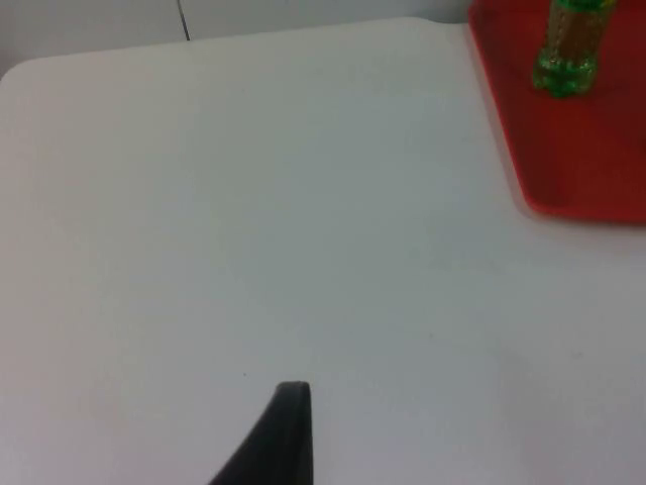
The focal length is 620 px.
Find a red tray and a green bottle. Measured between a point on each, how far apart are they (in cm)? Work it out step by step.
Red tray: pixel (577, 149), depth ~ 57.5 cm
Green bottle: pixel (566, 61), depth ~ 59.9 cm
Difference across the image ~ 8.8 cm
Depth difference = 59.9 - 57.5 = 2.4 cm
Total distance = sqrt(difference across the image**2 + depth difference**2) = sqrt(8.8**2 + 2.4**2) = 9.1 cm
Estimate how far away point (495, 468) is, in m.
0.391
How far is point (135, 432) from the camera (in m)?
0.420
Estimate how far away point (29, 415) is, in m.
0.432
